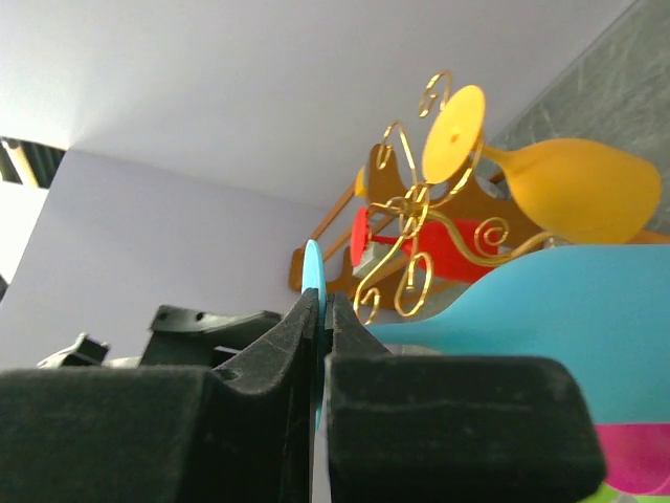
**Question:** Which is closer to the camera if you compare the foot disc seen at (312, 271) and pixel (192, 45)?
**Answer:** It looks like the foot disc seen at (312, 271) is nearer.

